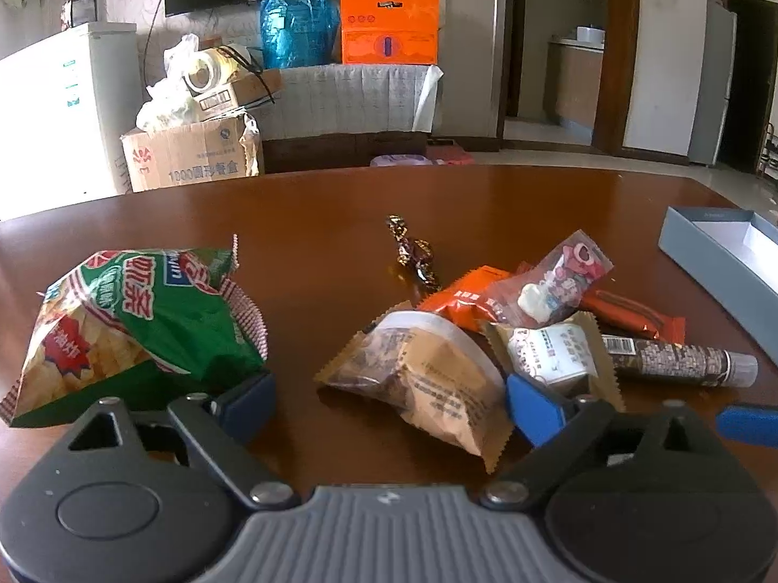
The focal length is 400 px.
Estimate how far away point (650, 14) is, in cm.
188.1
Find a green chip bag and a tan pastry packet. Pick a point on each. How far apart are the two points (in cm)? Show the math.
Green chip bag: at (133, 320), depth ~ 14.9 cm
Tan pastry packet: at (413, 361), depth ~ 15.6 cm
Offset across the image ~ 12.3 cm
Depth offset = 15.6 - 14.9 = 0.7 cm
Straight-line distance = sqrt(offset across the image**2 + depth offset**2) = sqrt(12.3**2 + 0.7**2) = 12.3 cm
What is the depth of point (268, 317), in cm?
24.4
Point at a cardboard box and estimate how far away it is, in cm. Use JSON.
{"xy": [208, 151], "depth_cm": 129.0}
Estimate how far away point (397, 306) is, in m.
0.251
